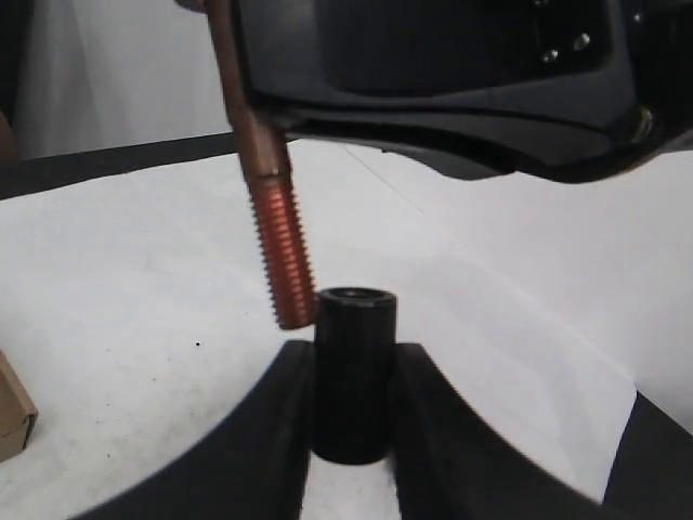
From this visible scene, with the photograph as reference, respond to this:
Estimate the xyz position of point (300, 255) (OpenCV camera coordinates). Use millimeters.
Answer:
(-9, 3, 101)

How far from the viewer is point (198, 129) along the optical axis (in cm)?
108.9

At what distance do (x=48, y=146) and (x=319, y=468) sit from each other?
1.35 meters

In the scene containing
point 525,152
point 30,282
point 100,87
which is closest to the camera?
point 525,152

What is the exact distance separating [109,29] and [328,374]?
4.092 feet

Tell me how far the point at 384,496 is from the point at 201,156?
0.46m

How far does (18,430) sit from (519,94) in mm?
343

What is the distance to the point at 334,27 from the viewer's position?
0.09 metres

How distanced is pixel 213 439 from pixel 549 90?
0.08 meters

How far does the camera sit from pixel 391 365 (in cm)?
11.0

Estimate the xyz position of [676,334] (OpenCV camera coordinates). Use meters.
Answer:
(0.419, 0.124, 0.689)

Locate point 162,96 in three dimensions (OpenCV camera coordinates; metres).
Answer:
(-0.384, -0.291, 1.118)

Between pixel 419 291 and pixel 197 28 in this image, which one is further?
pixel 197 28

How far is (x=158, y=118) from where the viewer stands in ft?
3.77

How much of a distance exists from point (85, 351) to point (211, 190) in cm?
27.5

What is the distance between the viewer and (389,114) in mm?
98

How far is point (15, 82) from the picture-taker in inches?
54.77

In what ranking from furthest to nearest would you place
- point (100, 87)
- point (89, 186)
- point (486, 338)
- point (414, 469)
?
point (100, 87) → point (486, 338) → point (89, 186) → point (414, 469)

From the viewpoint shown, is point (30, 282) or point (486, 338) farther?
point (486, 338)

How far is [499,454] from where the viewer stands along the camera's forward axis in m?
0.07

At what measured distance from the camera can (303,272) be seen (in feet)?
0.33

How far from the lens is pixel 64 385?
1.260 feet
